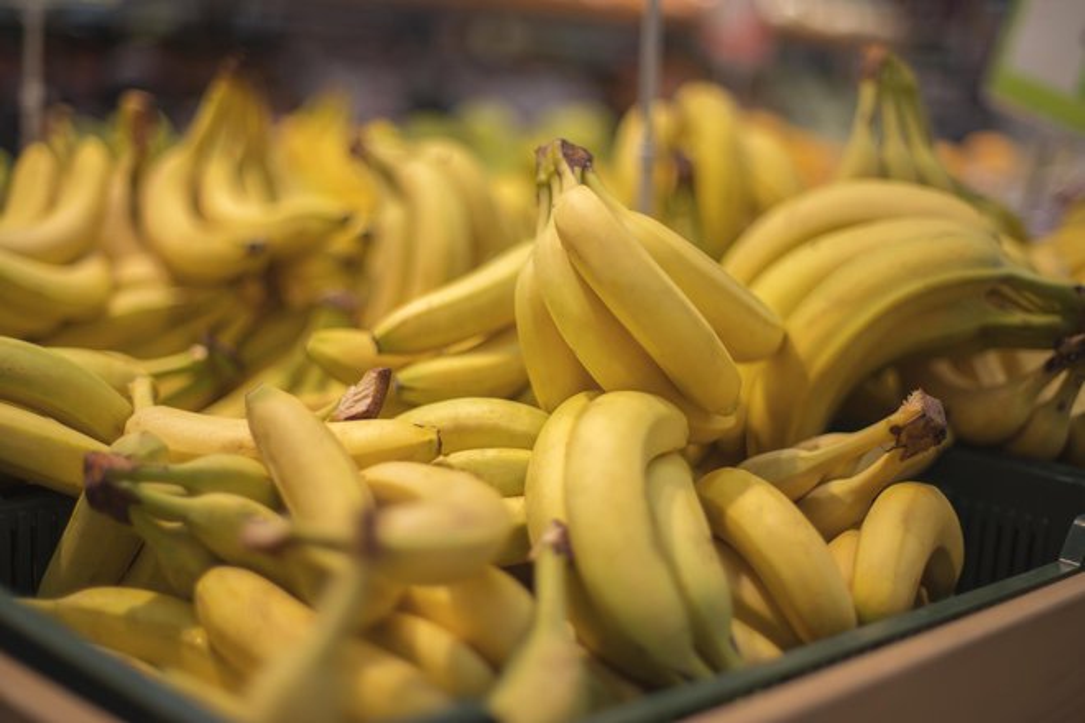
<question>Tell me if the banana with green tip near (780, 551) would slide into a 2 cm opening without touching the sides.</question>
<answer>no</answer>
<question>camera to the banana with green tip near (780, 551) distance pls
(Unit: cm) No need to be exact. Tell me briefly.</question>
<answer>97 cm from the camera.</answer>
